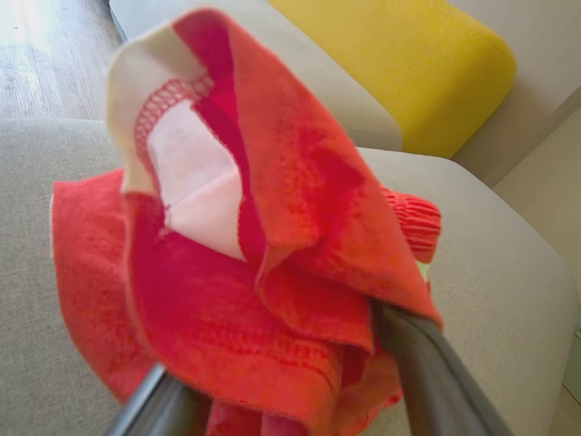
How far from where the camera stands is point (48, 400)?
0.14 metres

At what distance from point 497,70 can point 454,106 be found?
128 millimetres

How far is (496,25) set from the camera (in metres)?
0.88

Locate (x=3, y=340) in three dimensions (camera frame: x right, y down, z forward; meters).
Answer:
(-0.143, 0.061, 0.150)

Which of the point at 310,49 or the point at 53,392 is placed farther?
the point at 310,49

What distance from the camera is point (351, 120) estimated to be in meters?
0.62

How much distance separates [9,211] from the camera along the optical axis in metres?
0.20

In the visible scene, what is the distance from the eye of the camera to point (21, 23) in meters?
0.98

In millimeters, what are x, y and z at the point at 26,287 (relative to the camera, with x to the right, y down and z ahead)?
(-146, 39, 168)

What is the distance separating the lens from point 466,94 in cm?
74.3

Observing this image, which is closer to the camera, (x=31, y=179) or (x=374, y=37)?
(x=31, y=179)

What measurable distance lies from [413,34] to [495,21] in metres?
0.33

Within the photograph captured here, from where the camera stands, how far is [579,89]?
2.445ft

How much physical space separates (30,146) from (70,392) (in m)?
0.20

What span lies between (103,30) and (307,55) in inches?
35.46

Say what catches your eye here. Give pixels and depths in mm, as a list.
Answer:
- yellow cushion (403, 67): 830 mm

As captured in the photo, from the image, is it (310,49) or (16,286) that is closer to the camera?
(16,286)

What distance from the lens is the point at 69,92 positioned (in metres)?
0.85
